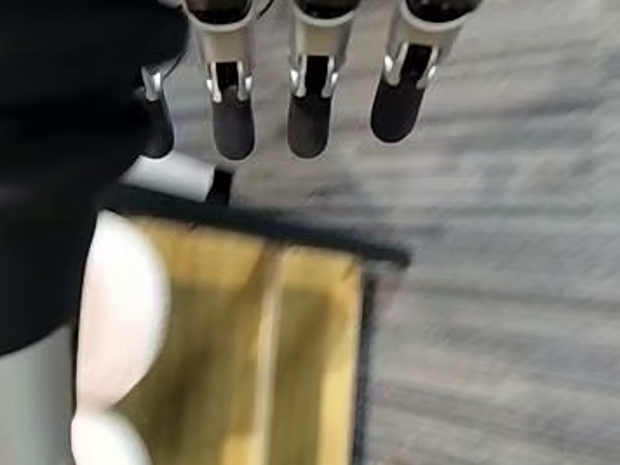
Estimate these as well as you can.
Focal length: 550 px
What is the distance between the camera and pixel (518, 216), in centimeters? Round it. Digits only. 65
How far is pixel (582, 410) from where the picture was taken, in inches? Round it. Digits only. 24
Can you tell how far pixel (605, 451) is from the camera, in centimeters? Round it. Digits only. 59
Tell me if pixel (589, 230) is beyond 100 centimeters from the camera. no
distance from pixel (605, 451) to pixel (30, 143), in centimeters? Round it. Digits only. 66
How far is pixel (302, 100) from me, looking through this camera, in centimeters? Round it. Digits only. 18
